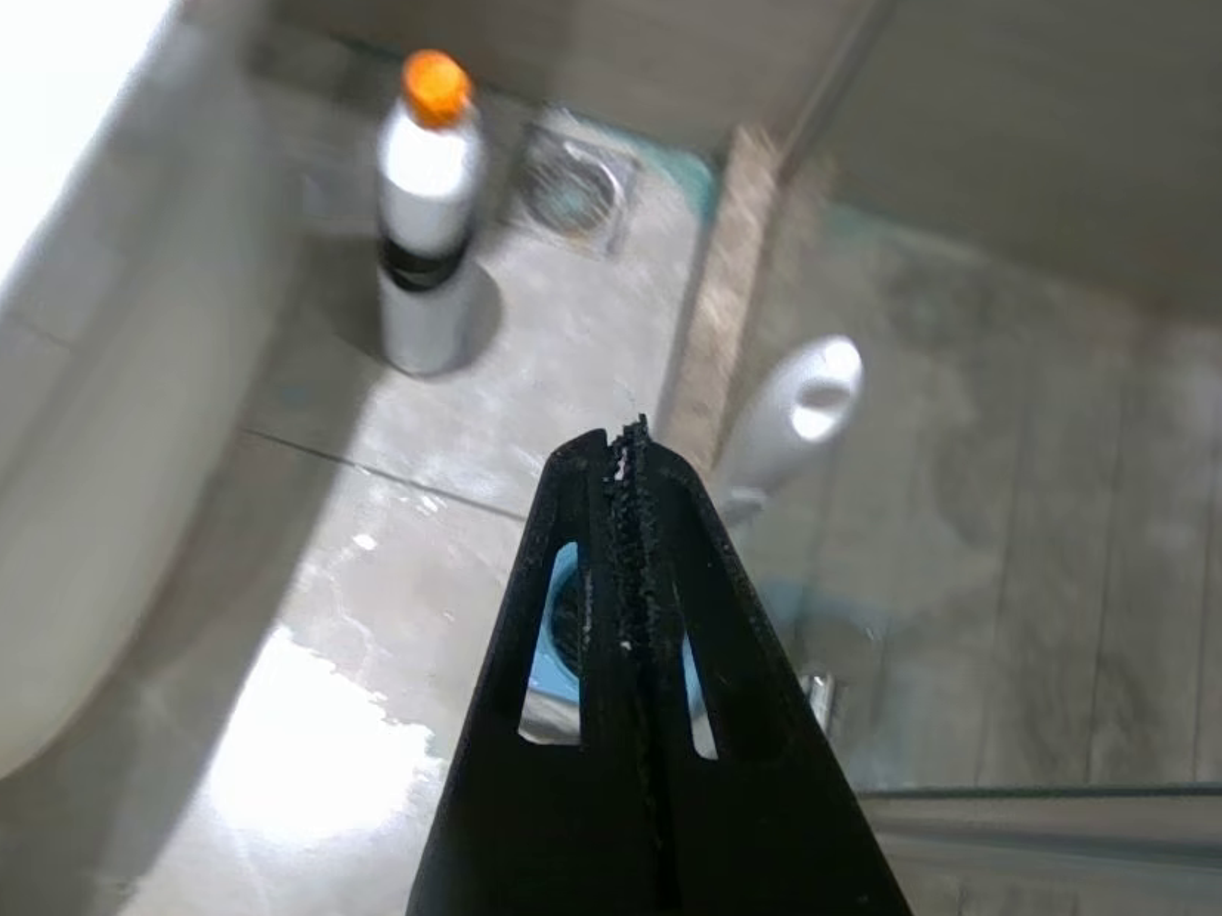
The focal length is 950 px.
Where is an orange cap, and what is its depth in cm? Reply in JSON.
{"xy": [436, 86], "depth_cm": 48.4}
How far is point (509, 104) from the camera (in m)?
0.814
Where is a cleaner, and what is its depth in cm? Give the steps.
Pixel: (430, 152)
Opposite edges: (380, 212), (473, 212)
Span in pixels = 473 − 380 = 93 px
Real span ≈ 5.3 cm
Depth = focal length × real span ÷ span in pixels = 950 × 5.3 ÷ 93 = 54.1 cm
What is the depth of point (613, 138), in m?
0.819
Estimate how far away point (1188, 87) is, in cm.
60.7
